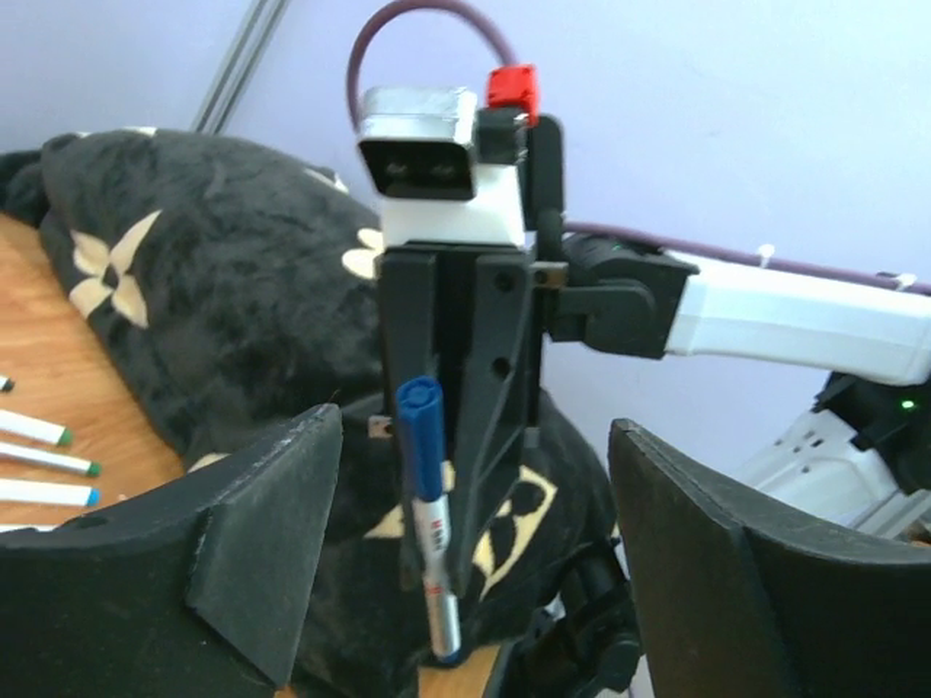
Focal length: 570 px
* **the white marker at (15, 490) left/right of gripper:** left
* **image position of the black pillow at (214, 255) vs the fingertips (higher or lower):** higher
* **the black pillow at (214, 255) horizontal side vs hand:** left
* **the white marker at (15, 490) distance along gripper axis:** 0.073 m
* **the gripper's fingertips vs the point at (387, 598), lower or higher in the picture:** higher
